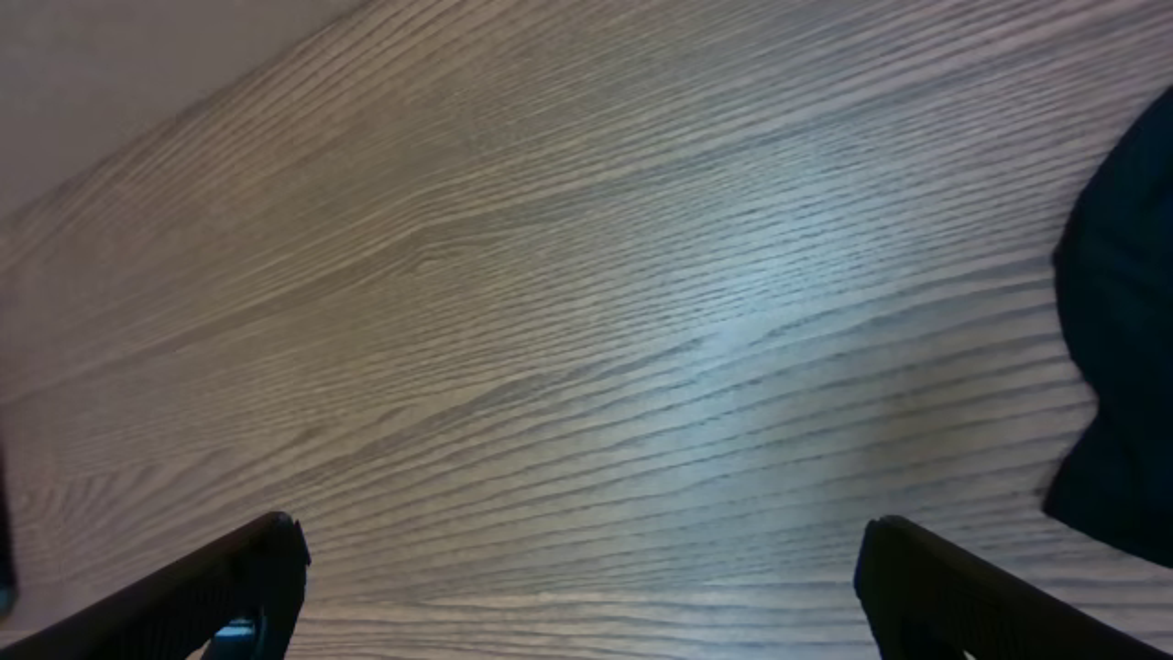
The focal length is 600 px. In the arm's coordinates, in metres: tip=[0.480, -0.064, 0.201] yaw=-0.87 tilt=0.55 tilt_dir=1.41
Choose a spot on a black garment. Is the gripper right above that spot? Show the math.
Black garment: at (1109, 495)
Going straight down, the gripper lands at: (743, 393)
Gap right in the image ≈ 0.140 m
Gap up in the image ≈ -0.032 m
Image right, in the arm's axes = (cos(yaw), sin(yaw)) = (cos(-0.87), sin(-0.87)) = (0.645, -0.764)
Image up, in the arm's axes = (-sin(yaw), cos(yaw)) = (0.764, 0.645)
Move = gap right · image right + gap up · image up = 0.140 · (0.645, -0.764) + (-0.032) · (0.764, 0.645) = (0.066, -0.128) m
Goal = tip + move = (0.480, -0.064) + (0.066, -0.128) = (0.546, -0.192) m
Distance to move = √(0.066² + (-0.128)²) = 0.144 m
Lined up (within 0.02 m)? 0.144 ≥ 0.02, so no
